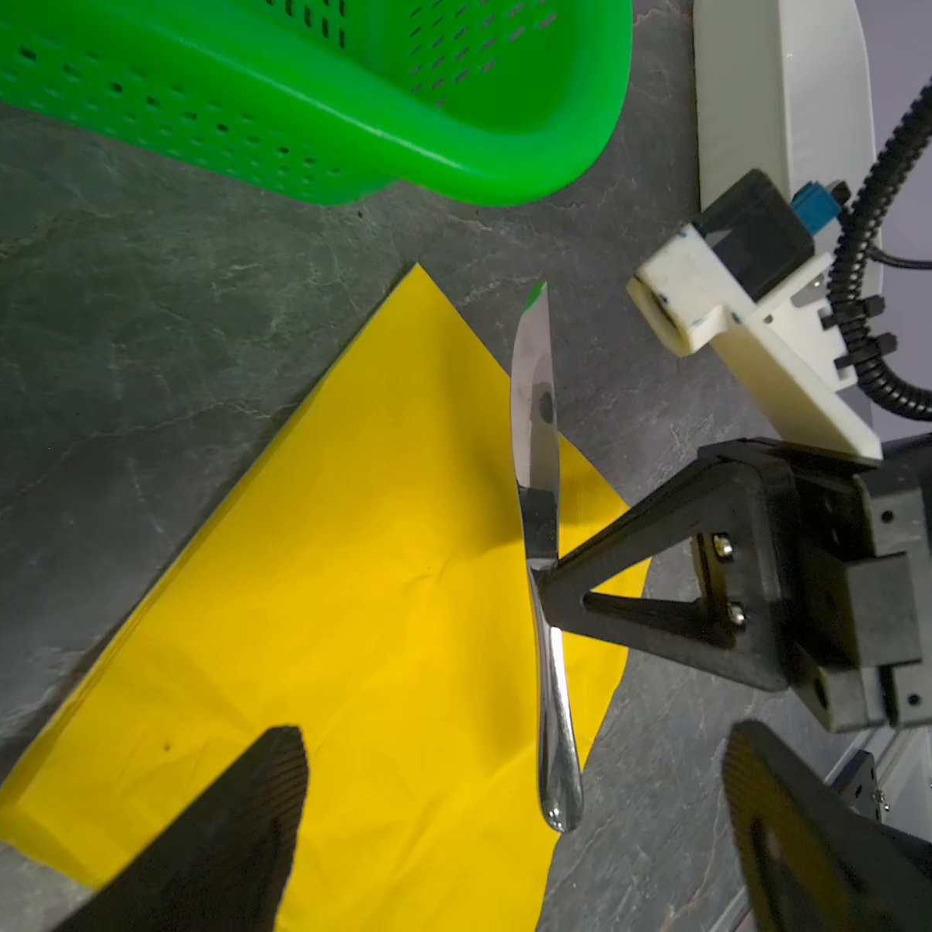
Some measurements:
Input: How deep is the perforated green basket seen at (x=232, y=105) relative to the fingertips, in the gripper's pointing direction?
Output: The perforated green basket seen at (x=232, y=105): 1.8 in.
Input: Relative to the hand, does the matt yellow paper napkin seen at (x=314, y=604) fall on the left or right?
Output: Left, judging by the image.
Input: If I wanted my jaws lined up with the perforated green basket seen at (x=232, y=105), how far would I slide sideways?
Output: From here, 1.8 in left.
Input: In the eye-in-hand camera, how far vertically is the perforated green basket seen at (x=232, y=105) from the gripper's approach line?
Output: It's 3.9 in up.
